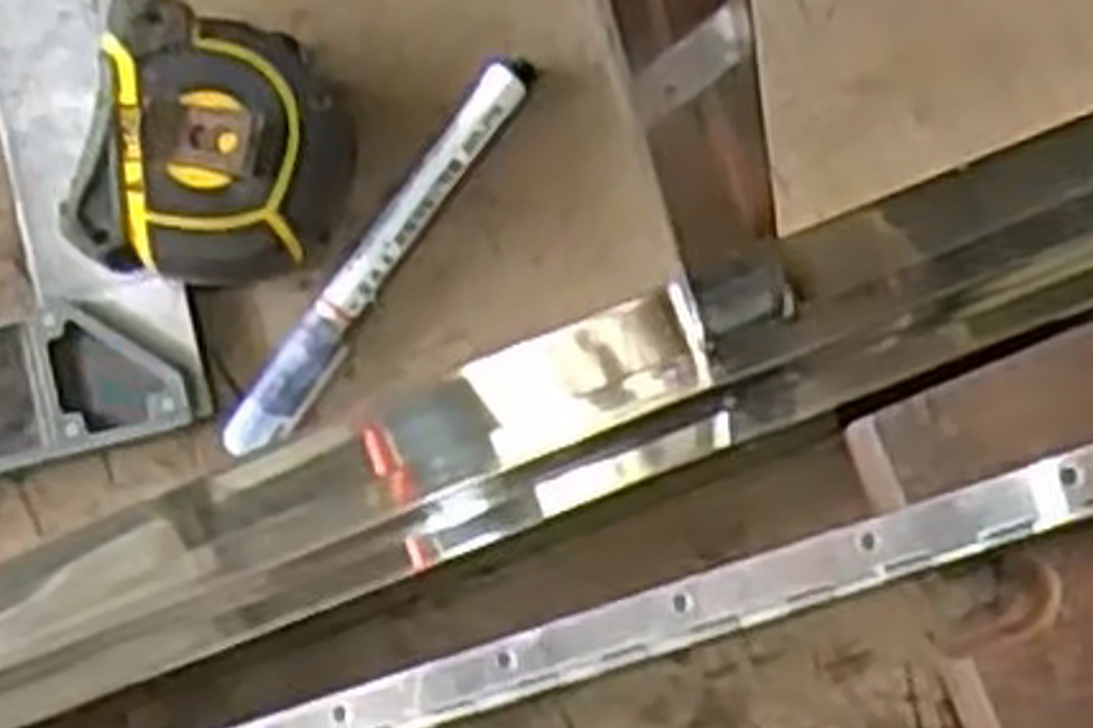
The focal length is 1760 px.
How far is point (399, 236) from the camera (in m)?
0.50
